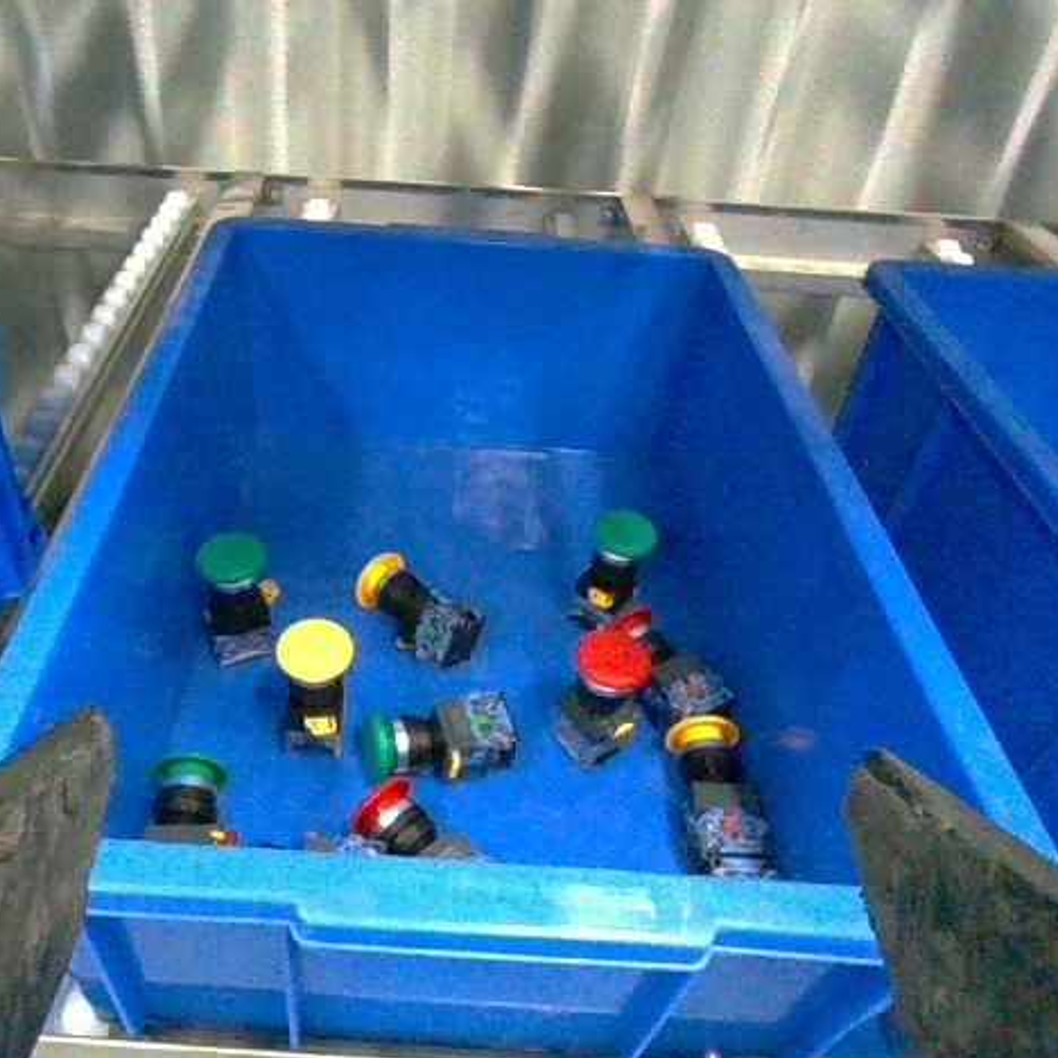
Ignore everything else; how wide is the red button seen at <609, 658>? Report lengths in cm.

4.1

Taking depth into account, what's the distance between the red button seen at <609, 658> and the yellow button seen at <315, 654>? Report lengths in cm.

15.2

